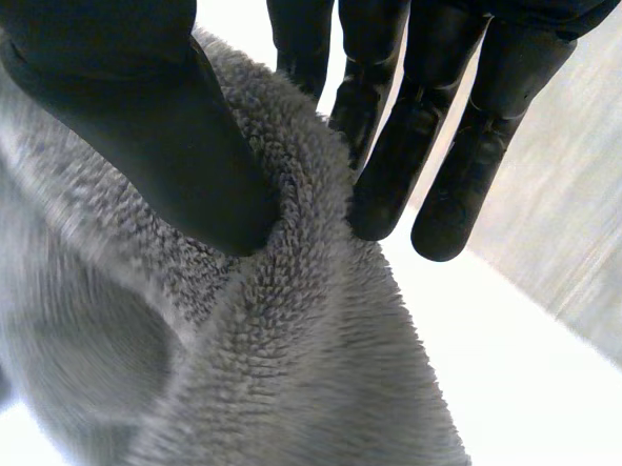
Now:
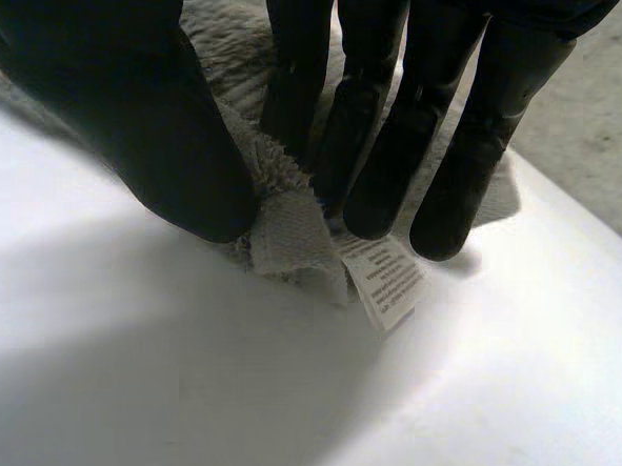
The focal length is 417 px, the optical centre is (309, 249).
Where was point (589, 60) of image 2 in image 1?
out of view
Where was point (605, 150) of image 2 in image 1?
out of view
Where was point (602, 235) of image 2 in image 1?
out of view
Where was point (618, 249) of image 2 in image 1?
out of view
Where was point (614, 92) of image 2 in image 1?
out of view
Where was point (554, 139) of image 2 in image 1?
out of view
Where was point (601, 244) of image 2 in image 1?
out of view
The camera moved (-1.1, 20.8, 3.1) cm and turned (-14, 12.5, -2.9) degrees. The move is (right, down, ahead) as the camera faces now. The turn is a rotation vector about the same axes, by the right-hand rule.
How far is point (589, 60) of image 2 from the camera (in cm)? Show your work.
In image 1: out of view, so can't triangulate
Depth by eye: about 52.0 cm
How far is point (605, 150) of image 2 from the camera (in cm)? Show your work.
In image 1: out of view, so can't triangulate
Depth by eye: about 52.2 cm
